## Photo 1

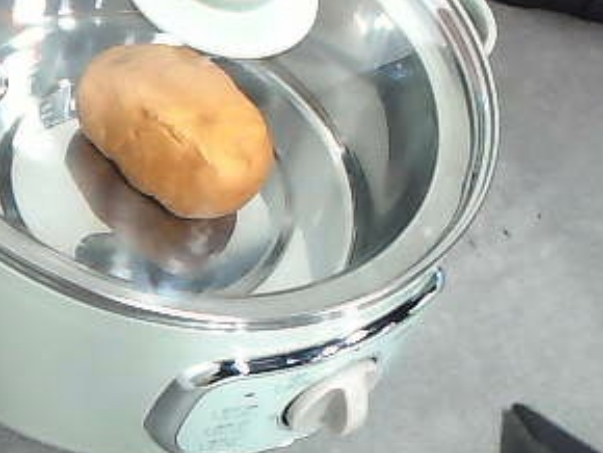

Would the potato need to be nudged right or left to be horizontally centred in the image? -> right
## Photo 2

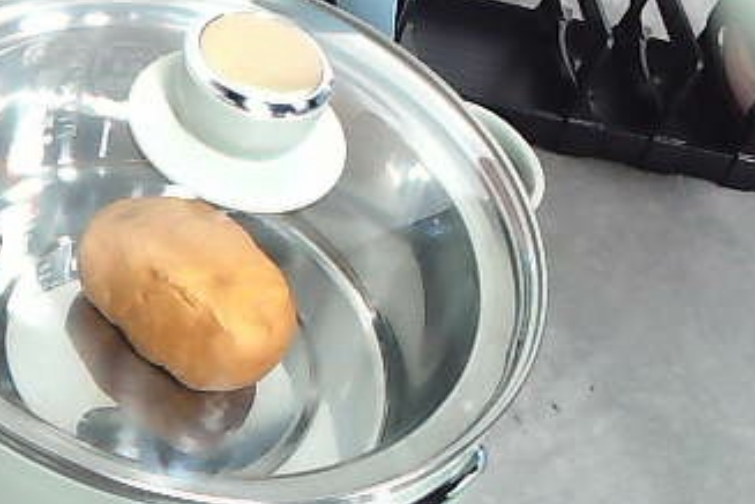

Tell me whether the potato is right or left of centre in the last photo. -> left
